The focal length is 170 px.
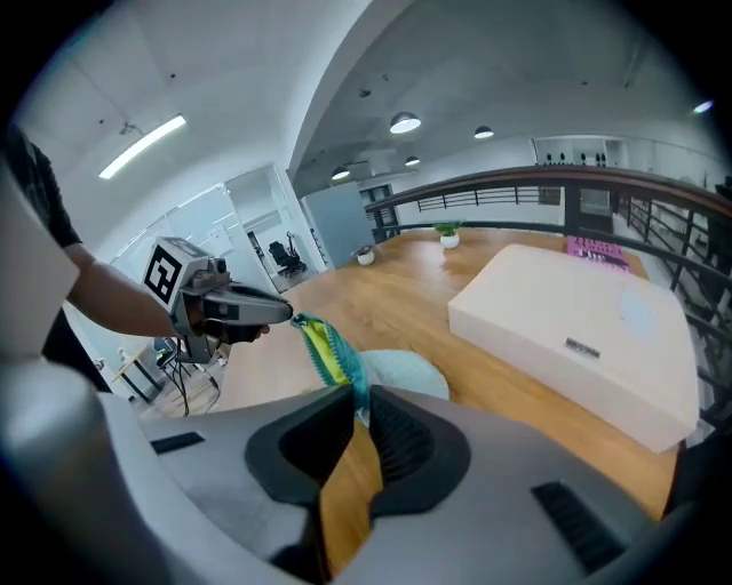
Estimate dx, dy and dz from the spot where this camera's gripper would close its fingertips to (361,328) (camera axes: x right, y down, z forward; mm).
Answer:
(-1, 5, 224)

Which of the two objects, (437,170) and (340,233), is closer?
(340,233)

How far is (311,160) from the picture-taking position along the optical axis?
395.9cm

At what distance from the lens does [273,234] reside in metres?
4.704

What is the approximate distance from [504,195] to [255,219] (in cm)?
739.2

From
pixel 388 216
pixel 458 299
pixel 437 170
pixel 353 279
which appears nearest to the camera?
pixel 458 299

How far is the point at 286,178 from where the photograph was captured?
240.3 cm

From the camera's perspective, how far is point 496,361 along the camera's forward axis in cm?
17.8

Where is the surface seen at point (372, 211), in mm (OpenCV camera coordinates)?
(50, -733, 1364)

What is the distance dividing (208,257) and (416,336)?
0.330 meters

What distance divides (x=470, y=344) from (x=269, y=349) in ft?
1.345

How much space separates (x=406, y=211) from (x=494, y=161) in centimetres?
358.3

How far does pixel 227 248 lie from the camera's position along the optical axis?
2258mm

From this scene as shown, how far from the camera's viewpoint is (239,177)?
2103 millimetres

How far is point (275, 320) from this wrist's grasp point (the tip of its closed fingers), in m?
0.144

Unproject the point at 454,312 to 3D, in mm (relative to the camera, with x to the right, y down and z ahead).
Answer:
(117, 18, 214)

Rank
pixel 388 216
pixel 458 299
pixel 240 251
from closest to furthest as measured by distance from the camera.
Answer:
pixel 458 299 < pixel 240 251 < pixel 388 216

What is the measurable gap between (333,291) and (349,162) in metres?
5.537

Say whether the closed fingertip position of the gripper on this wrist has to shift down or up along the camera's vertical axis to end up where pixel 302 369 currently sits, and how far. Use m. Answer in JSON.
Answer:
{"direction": "down", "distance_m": 0.072}

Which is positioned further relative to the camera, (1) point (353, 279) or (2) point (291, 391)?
(1) point (353, 279)

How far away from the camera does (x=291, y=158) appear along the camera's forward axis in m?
2.028

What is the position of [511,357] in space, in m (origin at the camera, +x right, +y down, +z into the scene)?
(0.165, 0.066, 0.157)

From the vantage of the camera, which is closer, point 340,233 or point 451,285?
point 451,285

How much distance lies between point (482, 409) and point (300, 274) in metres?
4.512

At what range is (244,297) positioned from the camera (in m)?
0.187

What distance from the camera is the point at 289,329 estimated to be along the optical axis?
0.416m

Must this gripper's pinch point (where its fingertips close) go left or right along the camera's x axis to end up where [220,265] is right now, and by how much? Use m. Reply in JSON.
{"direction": "left", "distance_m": 0.202}
